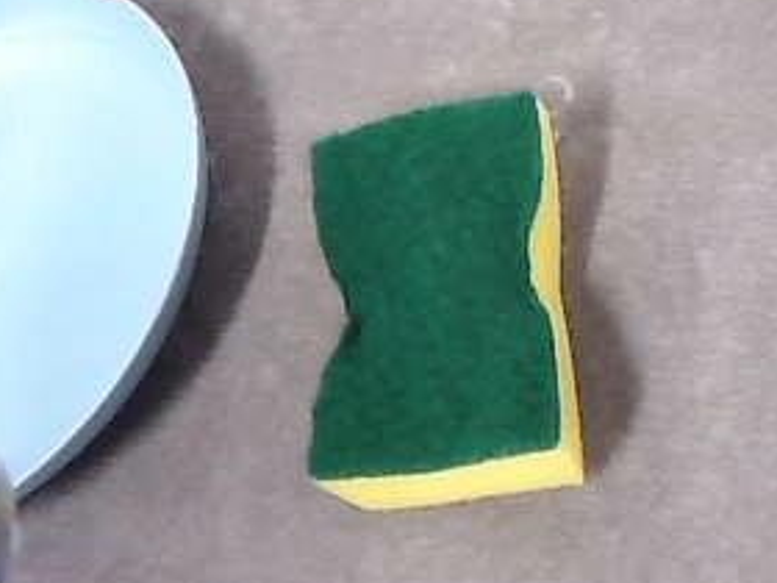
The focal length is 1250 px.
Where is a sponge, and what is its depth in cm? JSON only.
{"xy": [448, 378], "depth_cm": 30.4}
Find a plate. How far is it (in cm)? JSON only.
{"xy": [4, 156], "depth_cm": 43.2}
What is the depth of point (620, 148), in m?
0.345
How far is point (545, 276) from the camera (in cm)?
31.5
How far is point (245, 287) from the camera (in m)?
0.379
